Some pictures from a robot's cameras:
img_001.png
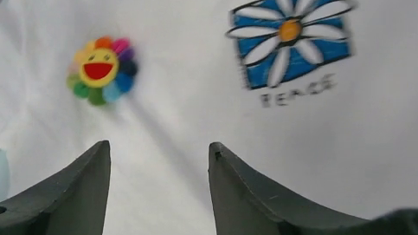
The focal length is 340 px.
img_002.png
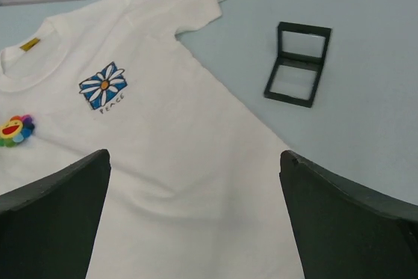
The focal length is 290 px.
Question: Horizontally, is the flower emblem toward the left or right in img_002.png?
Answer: left

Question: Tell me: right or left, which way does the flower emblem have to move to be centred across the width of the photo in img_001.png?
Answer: left

